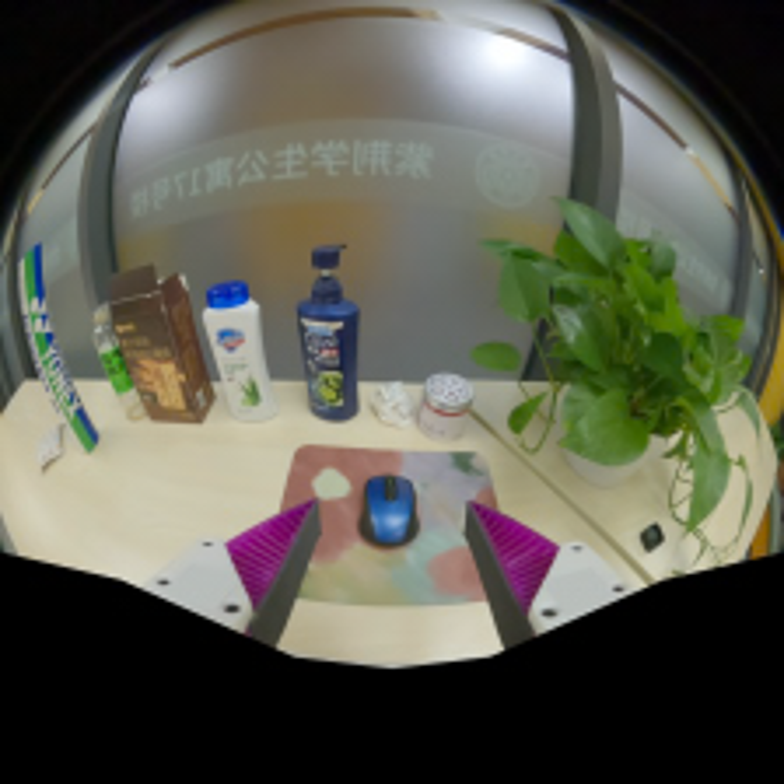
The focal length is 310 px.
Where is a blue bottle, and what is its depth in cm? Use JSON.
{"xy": [327, 323], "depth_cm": 34.5}
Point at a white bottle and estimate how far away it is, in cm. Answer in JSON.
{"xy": [232, 320], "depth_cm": 32.7}
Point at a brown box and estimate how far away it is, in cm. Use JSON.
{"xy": [152, 323], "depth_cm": 29.7}
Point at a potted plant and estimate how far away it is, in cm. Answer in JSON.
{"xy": [631, 365], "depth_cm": 25.4}
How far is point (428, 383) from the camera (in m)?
0.413
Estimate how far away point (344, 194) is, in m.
0.413
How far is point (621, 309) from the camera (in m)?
0.255
